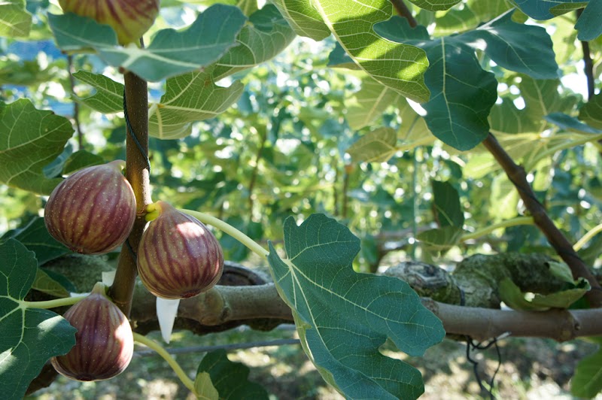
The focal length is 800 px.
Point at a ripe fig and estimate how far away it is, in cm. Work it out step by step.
Position in the image: (96, 340)
Opposite edges: (89, 380), (104, 286)
Size in the image = √((104 − 89)² + (380 − 286)²) = 95 px
Physical size ≈ 6.9 cm
Depth = focal length × physical size ÷ size in the image = 800 × 6.9 ÷ 95 = 58.1 cm
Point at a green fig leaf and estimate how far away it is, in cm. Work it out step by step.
Position in the image: (162, 44)
Opposite edges: (57, 43), (235, 41)
Size in the image = √((235 − 57)² + (43 − 41)²) = 178 px
Physical size ≈ 9.6 cm
Depth = focal length × physical size ÷ size in the image = 800 × 9.6 ÷ 178 = 43.1 cm
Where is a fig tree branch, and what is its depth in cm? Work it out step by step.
Position in the image: (138, 185)
Opposite edges: (126, 313), (140, 79)
Size in the image = √((140 − 126)² + (313 − 79)²) = 234 px
Physical size ≈ 16.1 cm
Depth = focal length × physical size ÷ size in the image = 800 × 16.1 ÷ 234 = 55.0 cm
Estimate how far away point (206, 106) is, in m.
0.615
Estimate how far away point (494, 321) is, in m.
0.814
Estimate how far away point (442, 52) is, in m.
0.686
